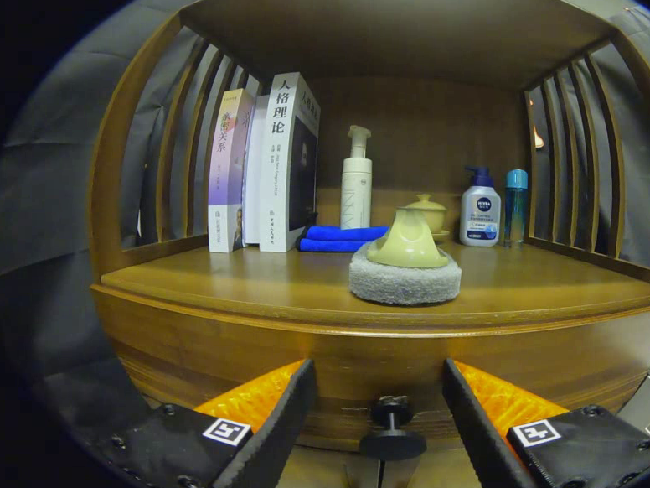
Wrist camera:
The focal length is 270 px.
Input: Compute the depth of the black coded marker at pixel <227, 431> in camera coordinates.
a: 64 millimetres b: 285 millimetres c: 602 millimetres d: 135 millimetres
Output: a
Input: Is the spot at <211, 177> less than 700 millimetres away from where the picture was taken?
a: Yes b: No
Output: a
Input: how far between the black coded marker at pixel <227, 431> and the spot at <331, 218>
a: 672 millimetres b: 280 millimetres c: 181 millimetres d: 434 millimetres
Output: d
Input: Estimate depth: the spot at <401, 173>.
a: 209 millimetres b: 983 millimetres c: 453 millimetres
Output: c
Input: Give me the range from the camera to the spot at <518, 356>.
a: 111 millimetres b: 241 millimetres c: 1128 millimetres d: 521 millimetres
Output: a
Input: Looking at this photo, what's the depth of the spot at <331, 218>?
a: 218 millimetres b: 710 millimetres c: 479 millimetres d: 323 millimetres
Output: c
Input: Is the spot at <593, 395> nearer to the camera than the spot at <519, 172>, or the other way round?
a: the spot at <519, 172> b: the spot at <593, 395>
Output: b
